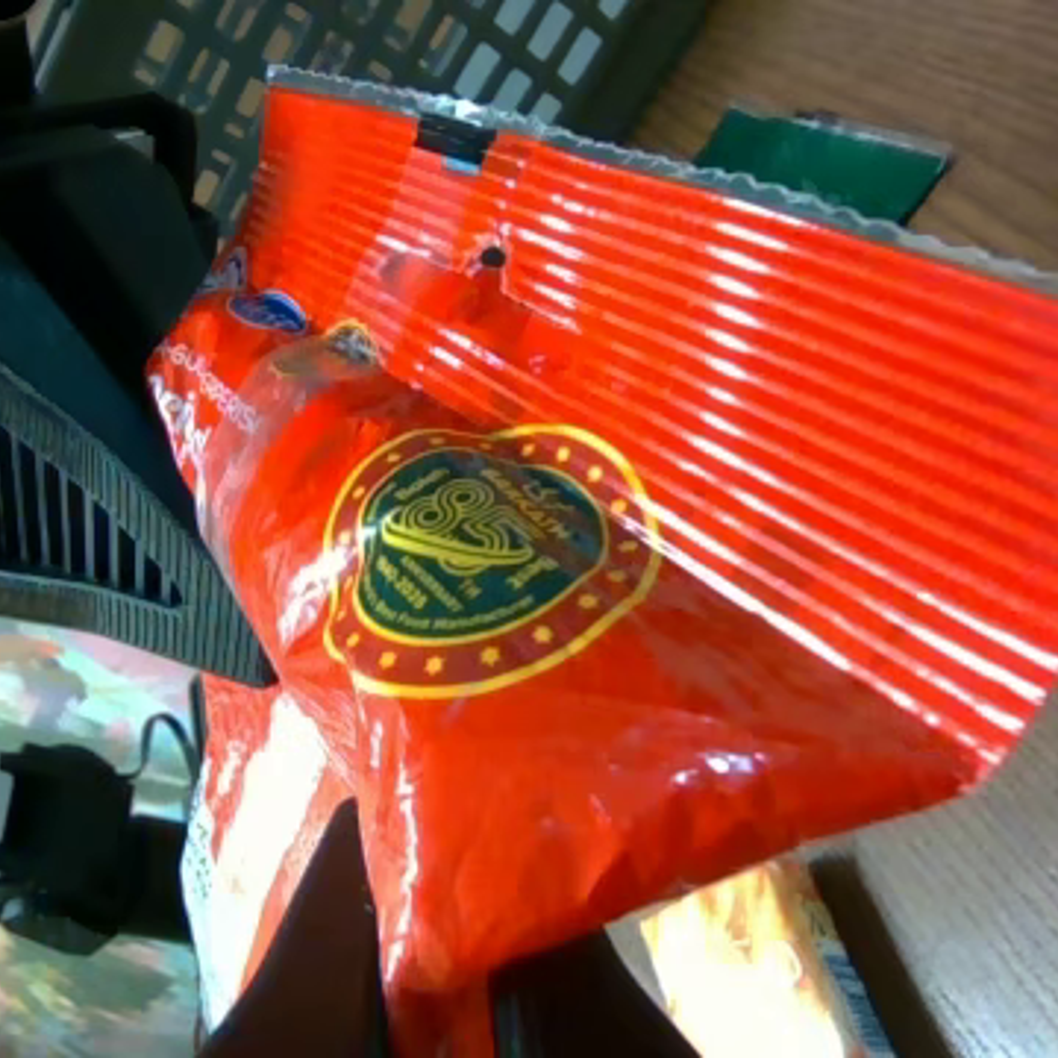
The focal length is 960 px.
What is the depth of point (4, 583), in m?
0.144
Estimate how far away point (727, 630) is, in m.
0.067
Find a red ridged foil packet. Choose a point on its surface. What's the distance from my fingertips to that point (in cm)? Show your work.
Where the fingertips would meet: pixel (412, 875), depth ≈ 9.5 cm
Red ridged foil packet: pixel (695, 489), depth ≈ 7.3 cm
Forward = object depth - fingertip depth = 7.3 - 9.5 = -2.2 cm
Right of the fingertips ≈ 2.2 cm
Down from the fingertips ≈ -3.8 cm
Straight-line distance = √(forward² + right² + down²) = √((-2.2)² + 2.2² + (-3.8)²) = 4.9 cm
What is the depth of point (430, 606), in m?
0.072
